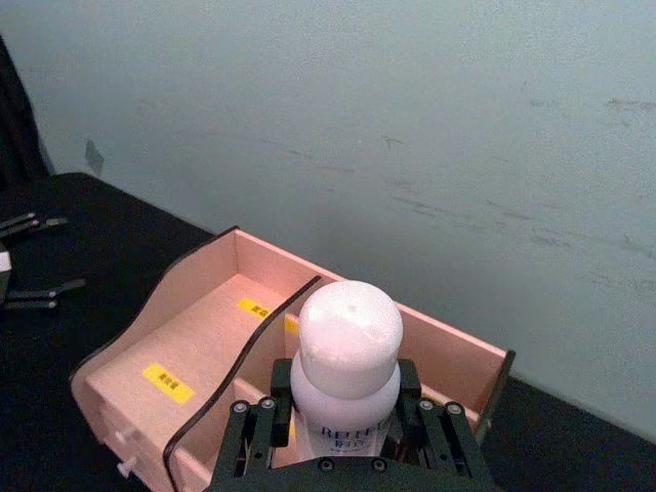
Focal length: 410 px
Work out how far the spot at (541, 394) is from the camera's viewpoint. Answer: 0.417 metres
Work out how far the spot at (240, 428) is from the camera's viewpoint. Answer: 0.127 metres
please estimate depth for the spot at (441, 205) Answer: 0.398 metres
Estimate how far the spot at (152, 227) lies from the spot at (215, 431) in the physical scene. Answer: 0.444 metres
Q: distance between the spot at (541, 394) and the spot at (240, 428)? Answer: 0.395 metres
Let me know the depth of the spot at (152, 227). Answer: 0.656 metres
